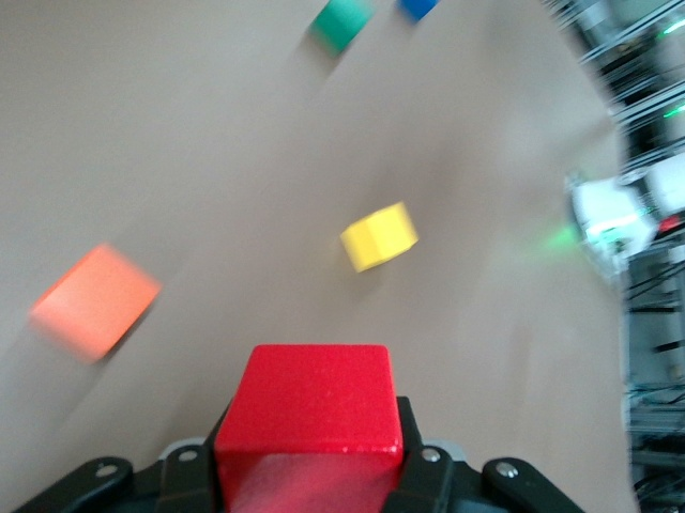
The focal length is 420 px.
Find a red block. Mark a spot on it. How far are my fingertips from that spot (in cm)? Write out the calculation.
Where the fingertips would meet: pixel (319, 417), depth ≈ 16.4 cm
Red block: pixel (311, 410), depth ≈ 11.1 cm
Ahead = object depth - fingertip depth = 11.1 - 16.4 = -5.3 cm
Right of the fingertips ≈ 0.1 cm
Down from the fingertips ≈ -2.2 cm
Distance = √(ahead² + right² + down²) = √((-5.3)² + 0.1² + (-2.2)²) = 5.7 cm
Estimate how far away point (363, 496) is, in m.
0.105
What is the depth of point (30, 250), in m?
0.287
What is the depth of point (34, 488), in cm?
25.5
